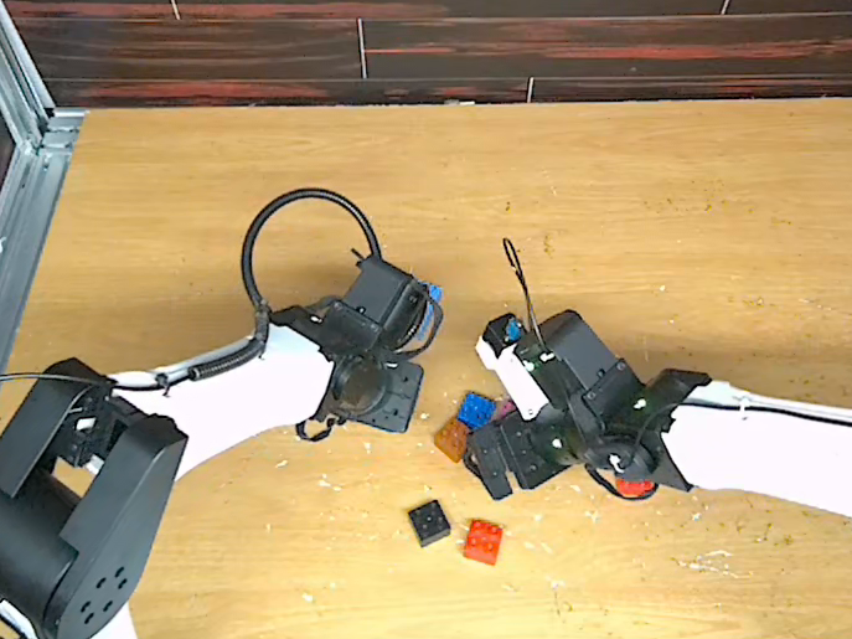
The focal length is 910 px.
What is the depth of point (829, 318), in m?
1.03
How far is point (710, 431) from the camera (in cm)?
60.9
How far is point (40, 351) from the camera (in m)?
1.02
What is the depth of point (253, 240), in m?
0.82
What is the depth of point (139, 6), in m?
1.11
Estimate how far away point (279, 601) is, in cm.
84.8
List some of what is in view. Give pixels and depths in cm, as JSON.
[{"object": "red orange lego brick", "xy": [483, 542], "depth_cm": 85.7}, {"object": "black lego brick", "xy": [427, 520], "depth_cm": 86.8}]
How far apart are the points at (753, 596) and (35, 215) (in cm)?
93.3
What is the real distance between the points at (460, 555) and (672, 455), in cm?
31.0
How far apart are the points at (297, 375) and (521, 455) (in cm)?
24.7
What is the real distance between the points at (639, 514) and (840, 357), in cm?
29.8
